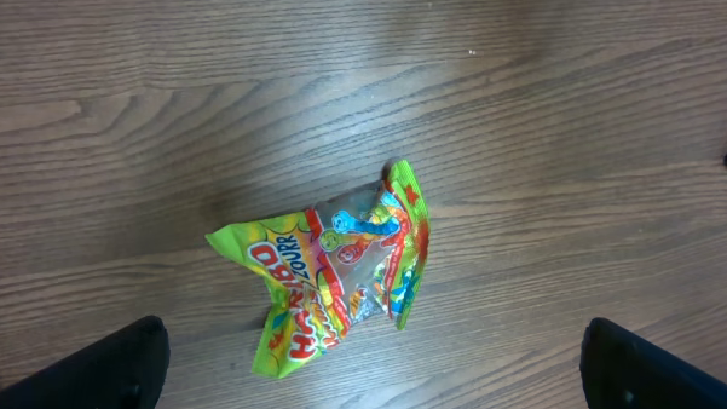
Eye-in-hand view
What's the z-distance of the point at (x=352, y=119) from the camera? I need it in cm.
32.6
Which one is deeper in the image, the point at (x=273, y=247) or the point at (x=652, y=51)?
point at (x=652, y=51)
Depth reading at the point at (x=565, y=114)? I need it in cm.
35.9
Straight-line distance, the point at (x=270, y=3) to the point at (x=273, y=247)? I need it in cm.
18.8
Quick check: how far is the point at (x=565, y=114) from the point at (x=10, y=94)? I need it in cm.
44.6
